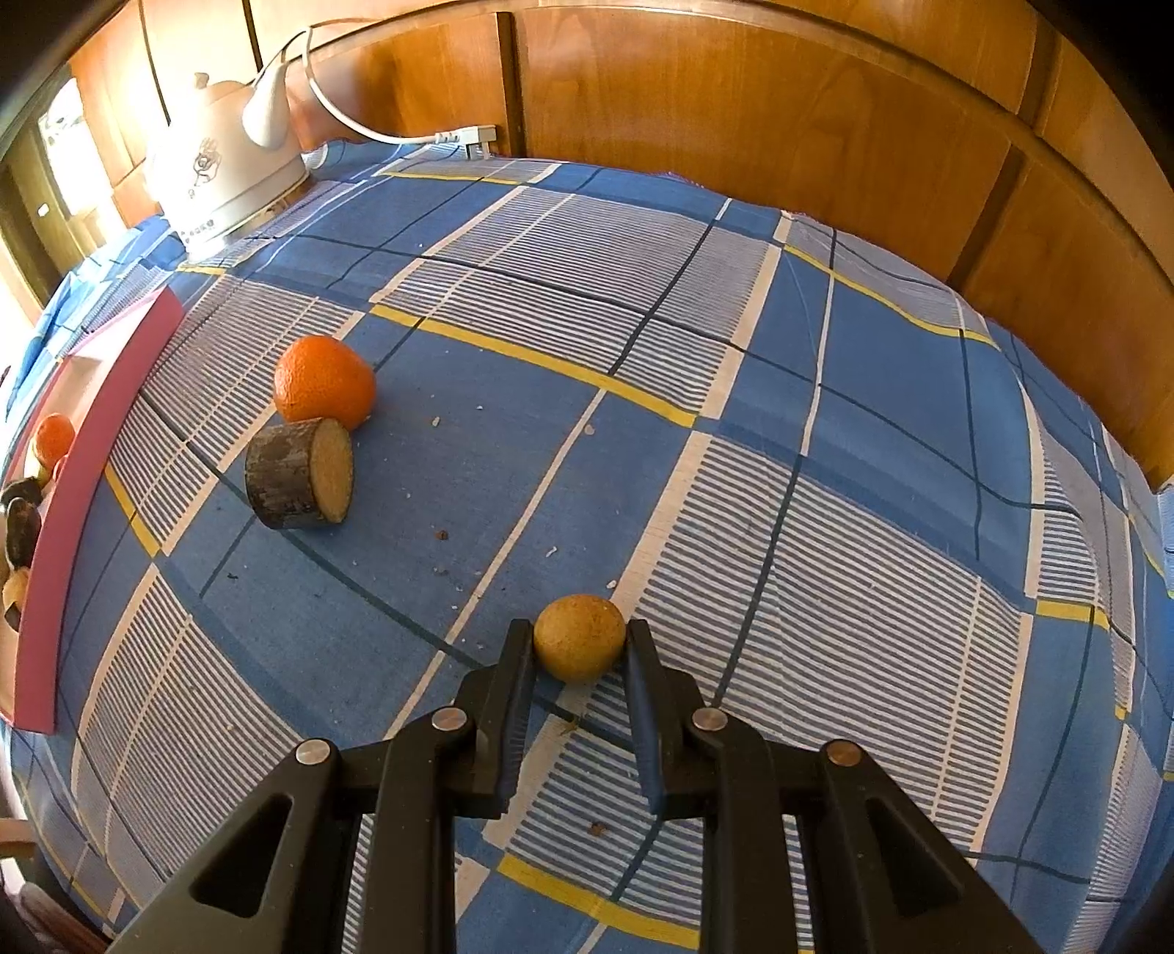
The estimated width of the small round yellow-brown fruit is 2.3 cm.
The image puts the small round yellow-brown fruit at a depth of 10.6 cm.
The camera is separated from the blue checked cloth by 17.0 cm.
